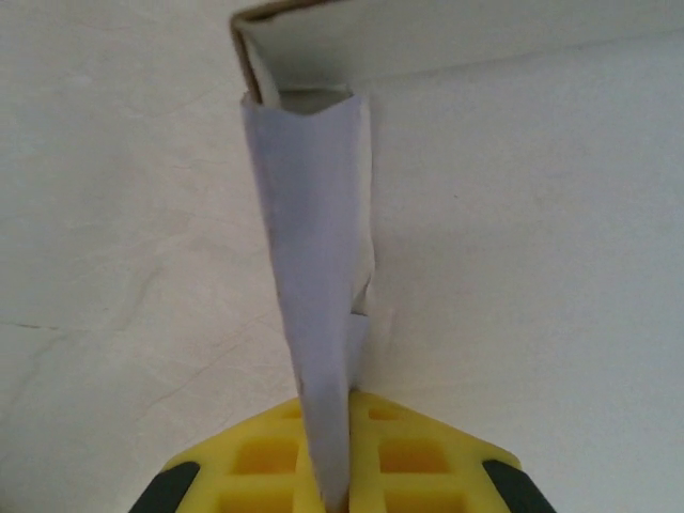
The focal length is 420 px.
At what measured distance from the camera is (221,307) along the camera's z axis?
0.817ft

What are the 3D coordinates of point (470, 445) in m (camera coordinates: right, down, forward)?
(0.022, 0.030, 0.068)

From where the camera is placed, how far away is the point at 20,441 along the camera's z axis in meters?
0.200

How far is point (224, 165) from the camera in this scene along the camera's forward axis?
10.83 inches

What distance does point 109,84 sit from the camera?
0.264 meters

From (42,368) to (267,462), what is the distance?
196 millimetres

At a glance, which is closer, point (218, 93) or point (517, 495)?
point (517, 495)

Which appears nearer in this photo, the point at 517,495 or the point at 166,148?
the point at 517,495

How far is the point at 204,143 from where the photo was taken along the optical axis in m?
0.274

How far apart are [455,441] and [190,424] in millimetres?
195

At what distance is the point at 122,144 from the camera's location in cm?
25.6

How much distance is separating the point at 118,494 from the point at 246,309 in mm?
113

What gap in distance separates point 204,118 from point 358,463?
0.873 feet

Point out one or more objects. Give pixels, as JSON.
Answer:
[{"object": "paper box", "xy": [310, 267]}]

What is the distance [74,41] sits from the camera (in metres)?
0.264

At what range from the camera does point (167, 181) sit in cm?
25.9

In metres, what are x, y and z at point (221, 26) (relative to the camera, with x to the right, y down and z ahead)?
(-0.083, -0.170, 0.305)

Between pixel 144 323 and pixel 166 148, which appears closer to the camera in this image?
pixel 144 323
